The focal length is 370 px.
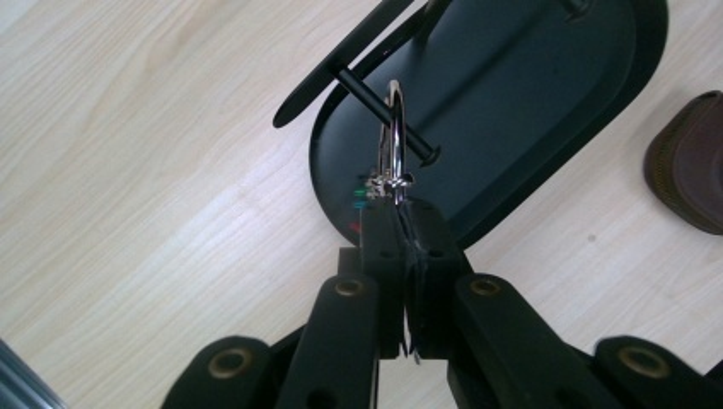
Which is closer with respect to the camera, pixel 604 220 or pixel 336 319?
pixel 336 319

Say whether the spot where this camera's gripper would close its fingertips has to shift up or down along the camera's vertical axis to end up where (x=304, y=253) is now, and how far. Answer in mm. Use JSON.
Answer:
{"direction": "down", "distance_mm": 32}

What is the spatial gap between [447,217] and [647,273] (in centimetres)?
17.2

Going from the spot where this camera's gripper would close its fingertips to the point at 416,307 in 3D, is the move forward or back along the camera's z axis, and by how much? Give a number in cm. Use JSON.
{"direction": "back", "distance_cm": 3.1}

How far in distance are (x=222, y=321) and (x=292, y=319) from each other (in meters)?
0.056

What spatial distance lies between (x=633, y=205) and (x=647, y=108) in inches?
3.12

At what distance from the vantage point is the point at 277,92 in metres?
0.287

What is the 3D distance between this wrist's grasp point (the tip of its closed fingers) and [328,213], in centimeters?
17.3

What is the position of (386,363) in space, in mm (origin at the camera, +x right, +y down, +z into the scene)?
(21, 130, 298)

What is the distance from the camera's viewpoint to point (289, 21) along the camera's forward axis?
28.5 centimetres

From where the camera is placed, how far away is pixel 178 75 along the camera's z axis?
0.935 ft

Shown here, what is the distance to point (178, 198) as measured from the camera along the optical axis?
288 millimetres

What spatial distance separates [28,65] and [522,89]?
0.384 m

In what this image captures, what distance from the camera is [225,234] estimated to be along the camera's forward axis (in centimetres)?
29.0

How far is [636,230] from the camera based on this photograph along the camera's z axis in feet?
0.981

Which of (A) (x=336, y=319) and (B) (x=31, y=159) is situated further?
(B) (x=31, y=159)

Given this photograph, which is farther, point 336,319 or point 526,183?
point 526,183

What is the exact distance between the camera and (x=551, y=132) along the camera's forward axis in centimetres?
29.3

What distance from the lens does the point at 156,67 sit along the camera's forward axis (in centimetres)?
28.4

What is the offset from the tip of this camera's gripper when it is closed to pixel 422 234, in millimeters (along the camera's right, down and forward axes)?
(4, 1, -23)

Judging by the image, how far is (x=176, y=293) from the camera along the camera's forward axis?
291 mm

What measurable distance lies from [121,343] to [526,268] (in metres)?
0.330

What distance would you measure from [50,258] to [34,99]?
12.4 centimetres

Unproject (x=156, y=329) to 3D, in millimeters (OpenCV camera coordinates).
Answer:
(-162, 100, 292)

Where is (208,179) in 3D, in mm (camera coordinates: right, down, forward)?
(-118, -19, 288)
